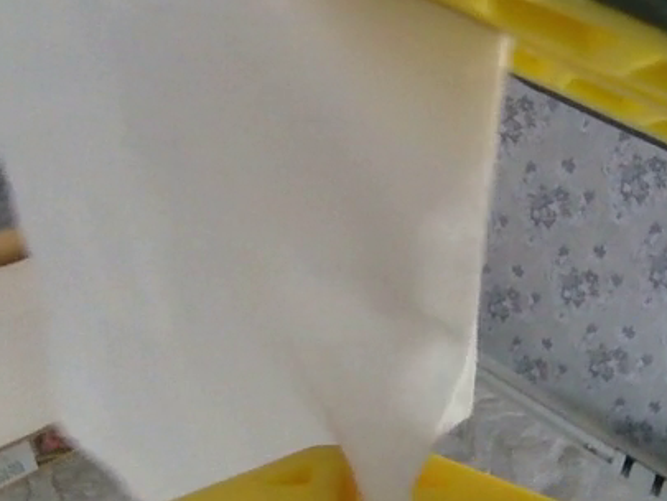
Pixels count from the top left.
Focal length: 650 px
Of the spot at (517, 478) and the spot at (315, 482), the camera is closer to the spot at (315, 482).
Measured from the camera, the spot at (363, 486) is 77 millimeters away.
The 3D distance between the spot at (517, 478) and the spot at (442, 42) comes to 559 millimeters.
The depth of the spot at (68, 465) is 515 millimeters.
